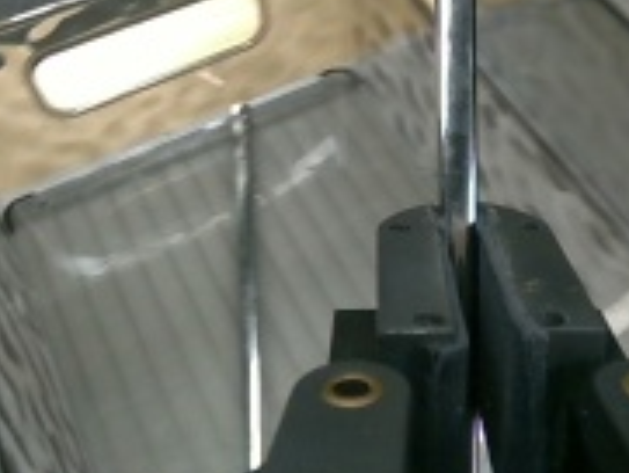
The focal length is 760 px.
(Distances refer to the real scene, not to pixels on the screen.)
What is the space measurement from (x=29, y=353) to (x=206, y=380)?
0.175 feet

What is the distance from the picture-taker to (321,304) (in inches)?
10.25

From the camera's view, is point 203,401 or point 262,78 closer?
point 203,401

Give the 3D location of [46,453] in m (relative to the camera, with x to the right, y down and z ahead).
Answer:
(-0.067, 0.055, 0.202)

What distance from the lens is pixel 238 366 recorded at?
0.251 m

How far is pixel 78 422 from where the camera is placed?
0.804ft

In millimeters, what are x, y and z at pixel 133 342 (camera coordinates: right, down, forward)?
(-59, 35, 259)

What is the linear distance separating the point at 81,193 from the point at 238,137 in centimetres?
6.2

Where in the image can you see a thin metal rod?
(456, 8)

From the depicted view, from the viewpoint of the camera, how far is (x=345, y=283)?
0.867 ft

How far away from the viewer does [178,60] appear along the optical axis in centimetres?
27.9

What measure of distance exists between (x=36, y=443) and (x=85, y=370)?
0.194ft

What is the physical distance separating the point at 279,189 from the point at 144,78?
0.207 feet

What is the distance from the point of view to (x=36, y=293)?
27.2 cm

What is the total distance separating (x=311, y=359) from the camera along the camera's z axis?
0.819 ft

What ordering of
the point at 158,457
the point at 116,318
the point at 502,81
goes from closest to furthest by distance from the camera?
1. the point at 158,457
2. the point at 116,318
3. the point at 502,81

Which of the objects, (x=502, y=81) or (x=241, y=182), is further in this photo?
(x=502, y=81)

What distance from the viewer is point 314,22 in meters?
0.293
